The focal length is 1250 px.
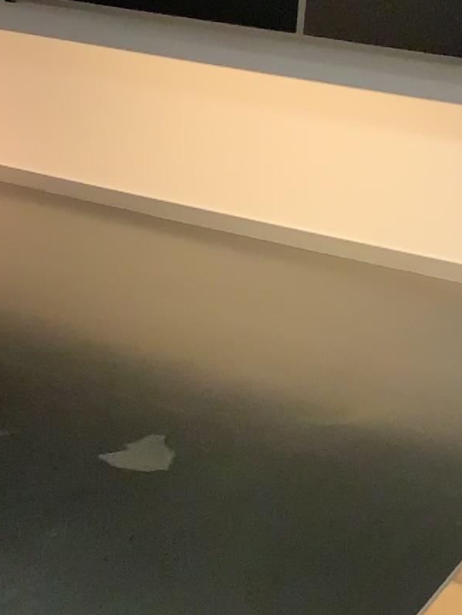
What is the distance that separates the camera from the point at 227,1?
5045 millimetres

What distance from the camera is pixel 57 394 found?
353cm

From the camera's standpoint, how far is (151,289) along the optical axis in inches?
180

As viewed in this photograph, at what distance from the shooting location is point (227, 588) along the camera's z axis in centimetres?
258

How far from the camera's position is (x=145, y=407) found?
3503 millimetres

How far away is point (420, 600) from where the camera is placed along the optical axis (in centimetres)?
258

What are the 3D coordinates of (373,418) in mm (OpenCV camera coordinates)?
(411, 319, 3547)

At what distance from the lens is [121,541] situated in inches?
108

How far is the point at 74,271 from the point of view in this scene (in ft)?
15.5

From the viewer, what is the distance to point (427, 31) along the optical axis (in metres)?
4.61
